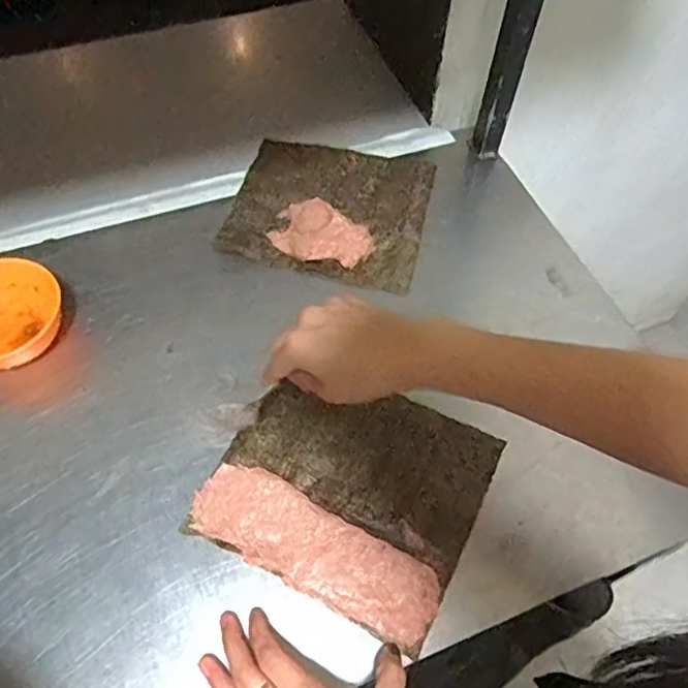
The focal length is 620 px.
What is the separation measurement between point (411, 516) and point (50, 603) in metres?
0.272

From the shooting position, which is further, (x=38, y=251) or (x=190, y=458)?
(x=38, y=251)

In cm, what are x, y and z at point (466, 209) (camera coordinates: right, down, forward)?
(13.1, -14.4, 66.3)

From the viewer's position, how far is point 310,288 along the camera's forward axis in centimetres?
60.4

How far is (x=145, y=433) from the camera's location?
20.38 inches

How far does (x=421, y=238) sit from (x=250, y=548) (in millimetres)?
351

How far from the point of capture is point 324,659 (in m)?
0.426

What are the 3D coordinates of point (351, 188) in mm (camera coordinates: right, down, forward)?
(9, -171, 682)

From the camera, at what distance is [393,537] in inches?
18.70

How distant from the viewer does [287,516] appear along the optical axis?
471 mm

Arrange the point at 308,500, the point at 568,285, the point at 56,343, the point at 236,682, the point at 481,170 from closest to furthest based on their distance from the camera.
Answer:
the point at 236,682, the point at 308,500, the point at 56,343, the point at 568,285, the point at 481,170

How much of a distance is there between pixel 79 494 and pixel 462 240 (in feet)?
1.414

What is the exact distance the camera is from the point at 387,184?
68.4cm

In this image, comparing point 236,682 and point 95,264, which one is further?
point 95,264

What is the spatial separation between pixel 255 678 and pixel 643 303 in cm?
129.7

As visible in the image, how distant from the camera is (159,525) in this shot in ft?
1.561

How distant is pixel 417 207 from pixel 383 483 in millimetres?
310

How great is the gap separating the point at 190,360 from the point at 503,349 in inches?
11.67

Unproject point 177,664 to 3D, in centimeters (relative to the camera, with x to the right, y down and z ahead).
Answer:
(-11.5, 22.1, 42.6)

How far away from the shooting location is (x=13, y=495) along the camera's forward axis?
0.482 m

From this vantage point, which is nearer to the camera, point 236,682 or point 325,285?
point 236,682

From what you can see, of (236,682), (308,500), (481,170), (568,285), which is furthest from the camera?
(481,170)

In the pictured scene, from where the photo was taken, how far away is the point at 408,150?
72.1 centimetres
